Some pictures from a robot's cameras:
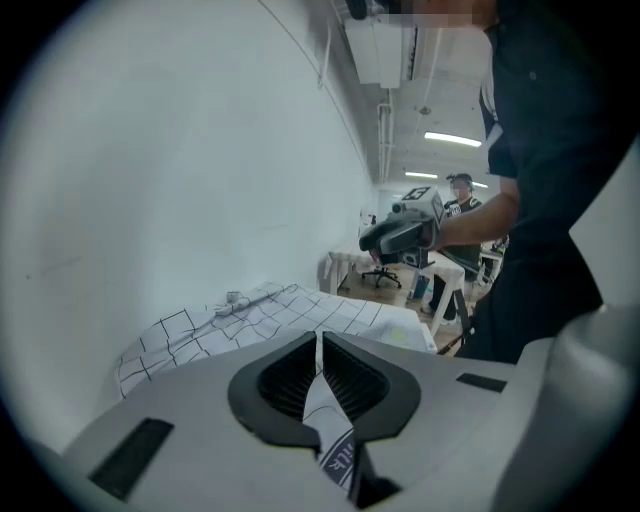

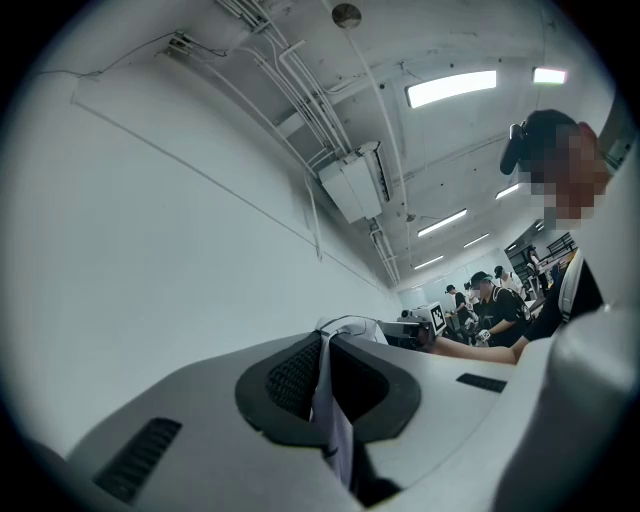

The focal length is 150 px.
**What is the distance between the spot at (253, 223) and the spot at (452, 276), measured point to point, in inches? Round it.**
It comes to 248 inches.

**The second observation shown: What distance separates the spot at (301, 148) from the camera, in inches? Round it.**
Roughly 57 inches from the viewpoint.

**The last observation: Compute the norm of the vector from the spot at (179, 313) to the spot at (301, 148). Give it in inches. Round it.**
Around 70 inches, point to point.

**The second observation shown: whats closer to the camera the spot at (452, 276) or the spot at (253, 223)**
I'd say the spot at (253, 223).

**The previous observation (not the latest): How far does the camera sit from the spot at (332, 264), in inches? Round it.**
Estimated at 46 inches.

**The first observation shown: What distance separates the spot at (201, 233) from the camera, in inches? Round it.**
It's 14 inches away.

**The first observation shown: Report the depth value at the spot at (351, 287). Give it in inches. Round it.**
The camera is 87 inches from the spot at (351, 287).

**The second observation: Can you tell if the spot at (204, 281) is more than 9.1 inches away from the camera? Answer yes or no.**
yes

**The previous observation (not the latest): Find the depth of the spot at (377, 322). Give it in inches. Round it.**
The spot at (377, 322) sits about 16 inches away.

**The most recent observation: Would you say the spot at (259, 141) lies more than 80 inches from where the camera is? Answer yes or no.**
no

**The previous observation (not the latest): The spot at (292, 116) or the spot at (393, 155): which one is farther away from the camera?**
The spot at (393, 155) is deeper.

